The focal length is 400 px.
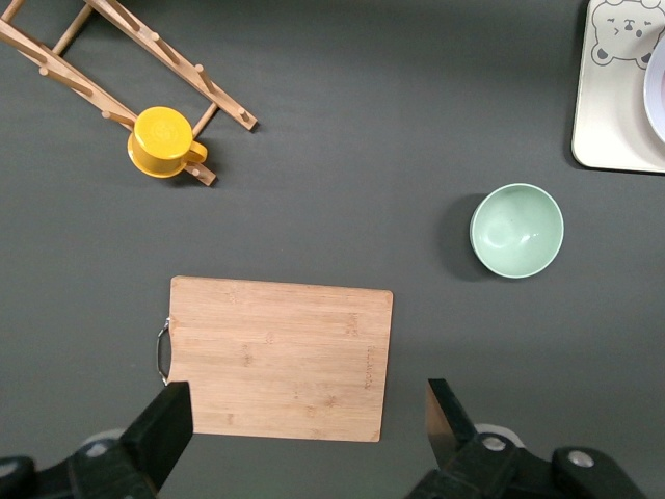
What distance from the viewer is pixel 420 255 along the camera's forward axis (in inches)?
24.47

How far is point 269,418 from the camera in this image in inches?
24.42

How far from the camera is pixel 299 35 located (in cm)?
58.8

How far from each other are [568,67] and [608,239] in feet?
0.902

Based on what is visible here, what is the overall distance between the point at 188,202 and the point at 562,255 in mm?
584

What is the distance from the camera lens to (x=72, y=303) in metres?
0.602

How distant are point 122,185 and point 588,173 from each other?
71.3 cm

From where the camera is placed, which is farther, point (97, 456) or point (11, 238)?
point (11, 238)

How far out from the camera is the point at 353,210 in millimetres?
612

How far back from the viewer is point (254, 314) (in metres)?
0.605

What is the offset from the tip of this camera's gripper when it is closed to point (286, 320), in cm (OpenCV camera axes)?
(-6.4, 3.8, 44.4)

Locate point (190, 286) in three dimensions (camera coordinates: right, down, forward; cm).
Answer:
(-21.6, 4.8, 59.7)

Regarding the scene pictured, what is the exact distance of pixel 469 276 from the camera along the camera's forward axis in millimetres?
627

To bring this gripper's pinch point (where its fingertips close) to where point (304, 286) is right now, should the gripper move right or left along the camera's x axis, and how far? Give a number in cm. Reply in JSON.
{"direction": "left", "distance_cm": 3.6}

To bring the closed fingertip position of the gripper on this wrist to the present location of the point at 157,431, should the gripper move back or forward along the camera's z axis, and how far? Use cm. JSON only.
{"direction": "back", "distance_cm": 4.2}

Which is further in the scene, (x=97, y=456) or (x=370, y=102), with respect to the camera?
(x=370, y=102)

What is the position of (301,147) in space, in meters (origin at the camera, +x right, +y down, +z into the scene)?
(-0.050, -0.159, 0.601)

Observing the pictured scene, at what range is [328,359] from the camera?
0.616 meters

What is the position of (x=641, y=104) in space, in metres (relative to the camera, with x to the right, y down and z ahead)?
(0.473, -0.231, 0.617)

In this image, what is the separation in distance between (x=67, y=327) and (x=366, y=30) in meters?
0.633

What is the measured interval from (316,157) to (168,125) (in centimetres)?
20.9

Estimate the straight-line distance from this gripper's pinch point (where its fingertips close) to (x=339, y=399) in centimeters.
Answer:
48.7

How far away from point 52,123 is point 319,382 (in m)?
0.549

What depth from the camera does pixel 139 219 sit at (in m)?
0.598
